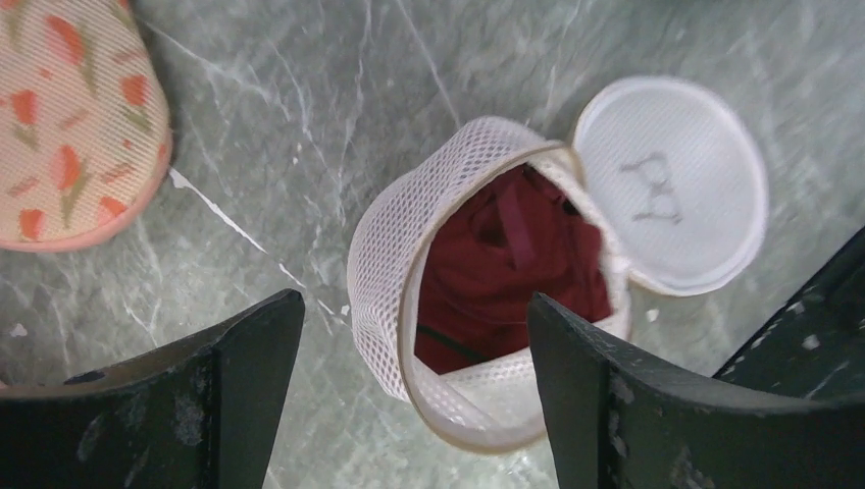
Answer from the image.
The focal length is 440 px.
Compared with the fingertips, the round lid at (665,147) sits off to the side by 18.1 centimeters right.
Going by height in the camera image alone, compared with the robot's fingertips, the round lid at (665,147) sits higher.
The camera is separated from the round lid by 33.1 centimeters.
